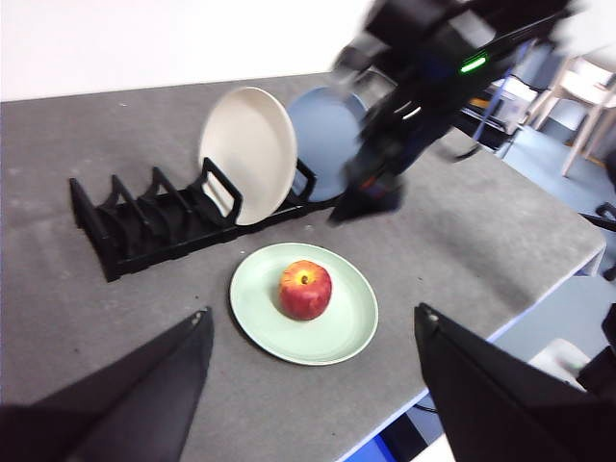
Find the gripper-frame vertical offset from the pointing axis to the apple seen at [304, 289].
down 7.3 in
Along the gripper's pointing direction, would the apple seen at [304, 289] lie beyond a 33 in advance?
nope
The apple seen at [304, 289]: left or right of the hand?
left
